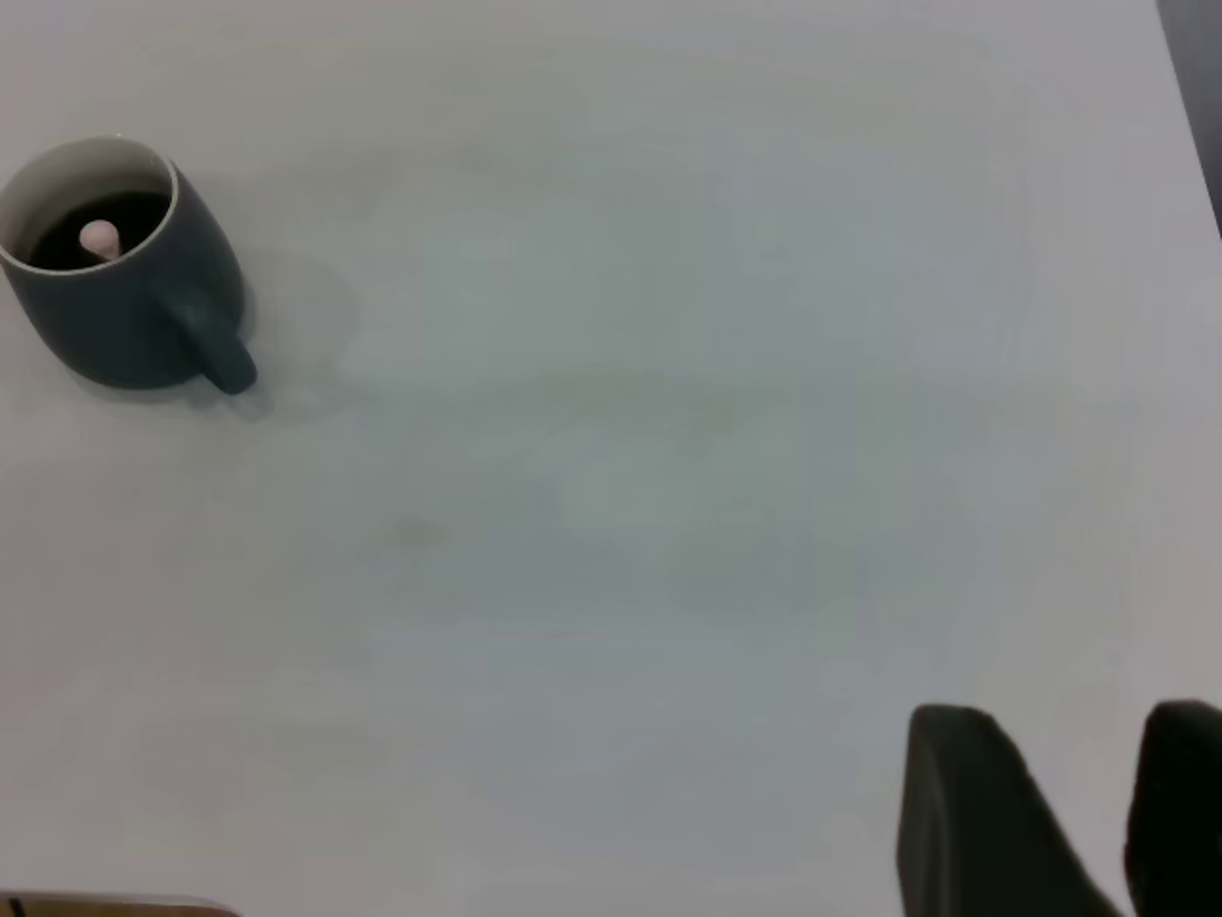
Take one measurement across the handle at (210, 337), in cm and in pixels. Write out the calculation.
Physical span ≈ 5.6 cm
Endpoints: (180, 289), (244, 389)
Span in pixels = √((244 − 180)² + (389 − 289)²) = 119 px
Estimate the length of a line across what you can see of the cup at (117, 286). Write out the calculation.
Physical span ≈ 9.1 cm
Endpoints: (39, 332), (218, 229)
Span in pixels = √((218 − 39)² + (332 − 229)²) = 207 px
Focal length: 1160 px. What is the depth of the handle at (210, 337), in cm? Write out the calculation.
Depth = focal length × physical span / span in pixels = 1160 × 5.6 / 119 = 54.6 cm
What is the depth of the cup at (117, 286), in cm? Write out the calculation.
Depth = focal length × physical span / span in pixels = 1160 × 9.1 / 207 = 51.0 cm
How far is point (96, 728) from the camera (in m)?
0.475
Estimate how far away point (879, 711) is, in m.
0.481
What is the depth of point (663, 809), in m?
0.461
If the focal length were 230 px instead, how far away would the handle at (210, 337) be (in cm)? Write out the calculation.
Depth = focal length × physical span / span in pixels = 230 × 5.6 / 119 = 10.8 cm
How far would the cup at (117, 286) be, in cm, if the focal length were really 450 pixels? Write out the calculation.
Depth = focal length × physical span / span in pixels = 450 × 9.1 / 207 = 19.8 cm
